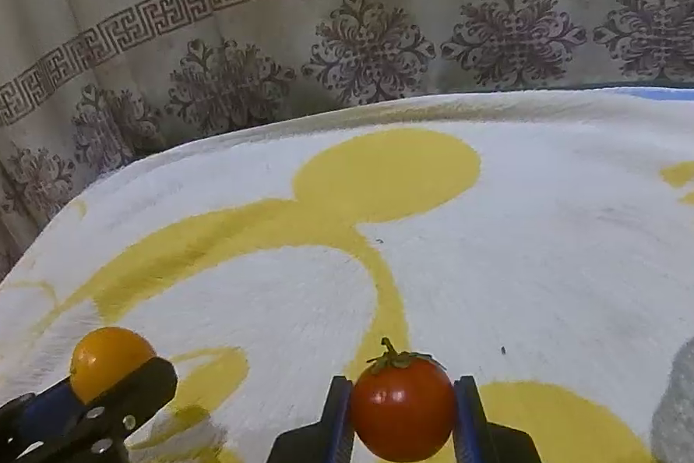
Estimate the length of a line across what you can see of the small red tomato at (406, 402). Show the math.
Physical size: about 2.8 cm
Edge pixels: (377, 455), (431, 358)
Size in pixels = sqrt((431 - 377)^2 + (455 - 358)^2) = 111 px
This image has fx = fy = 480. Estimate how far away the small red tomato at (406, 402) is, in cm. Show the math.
Distance from the camera = focal length * physical size / size in pixels = 480 * 2.8 / 111 = 12.1 cm
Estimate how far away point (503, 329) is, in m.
0.238
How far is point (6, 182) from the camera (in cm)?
49.6
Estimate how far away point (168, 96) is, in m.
0.512
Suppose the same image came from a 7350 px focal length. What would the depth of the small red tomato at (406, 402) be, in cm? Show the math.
Distance from the camera = focal length * physical size / size in pixels = 7350 * 2.8 / 111 = 185.4 cm
